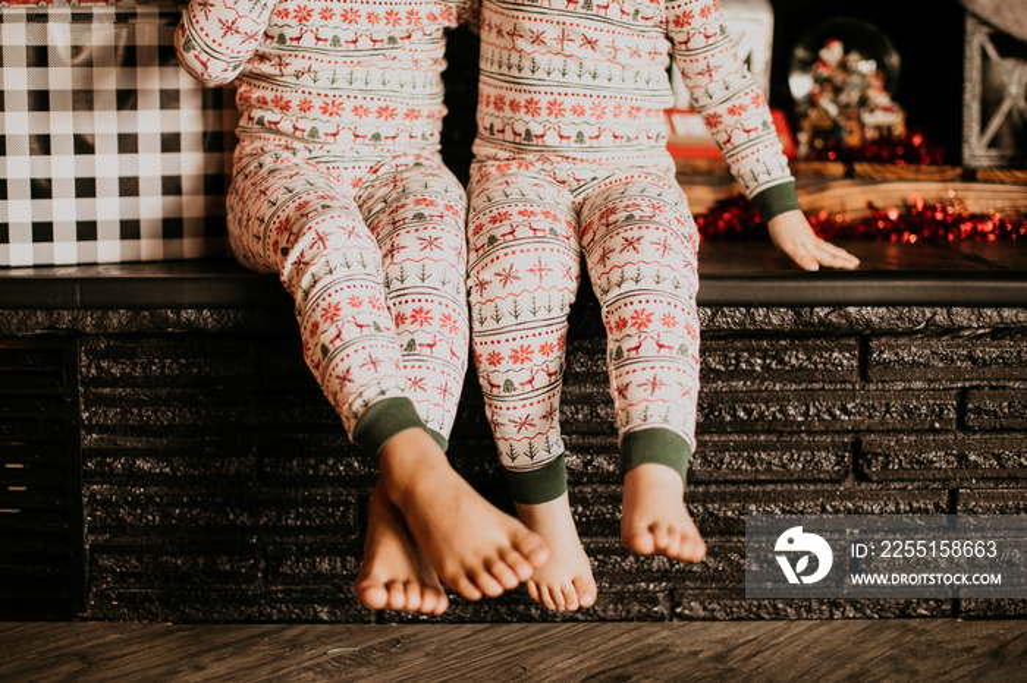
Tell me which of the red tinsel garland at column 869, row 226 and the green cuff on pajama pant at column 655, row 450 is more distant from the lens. red tinsel garland
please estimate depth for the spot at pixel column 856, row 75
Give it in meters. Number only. 2.206
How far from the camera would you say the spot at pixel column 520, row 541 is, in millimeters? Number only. 1341
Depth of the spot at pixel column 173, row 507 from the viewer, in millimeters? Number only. 1651
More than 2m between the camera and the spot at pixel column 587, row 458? No
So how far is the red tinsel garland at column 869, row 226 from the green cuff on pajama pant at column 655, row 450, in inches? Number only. 28.7
